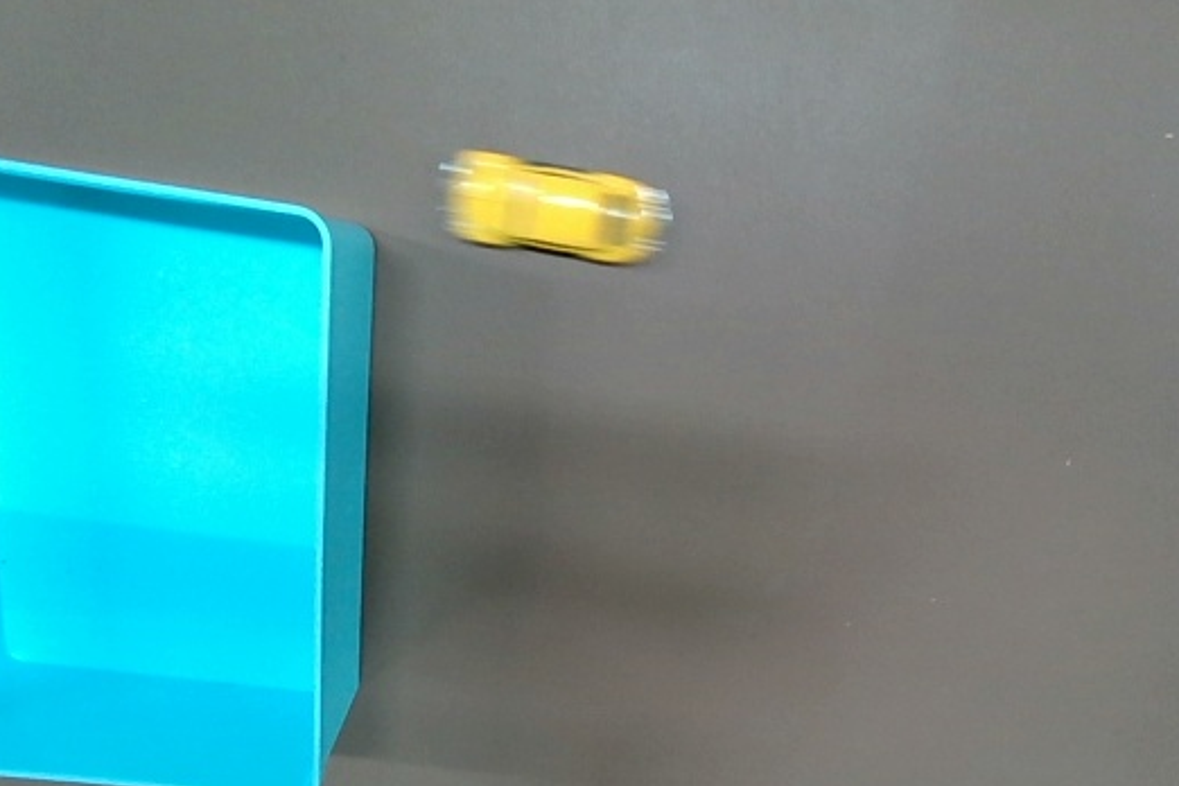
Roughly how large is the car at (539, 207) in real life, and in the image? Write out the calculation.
Physical span: about 12.3 cm
Opposite edges: (448, 191), (666, 231)
Span in pixels = sqrt((666 - 448)^2 + (231 - 191)^2) = 222 px
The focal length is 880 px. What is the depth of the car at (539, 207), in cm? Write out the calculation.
Depth = focal length * physical span / span in pixels = 880 * 12.3 / 222 = 48.8 cm
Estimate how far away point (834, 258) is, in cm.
50.5
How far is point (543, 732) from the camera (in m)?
0.597
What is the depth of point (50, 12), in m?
0.448
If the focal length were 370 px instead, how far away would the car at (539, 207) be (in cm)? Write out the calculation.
Depth = focal length * physical span / span in pixels = 370 * 12.3 / 222 = 20.5 cm
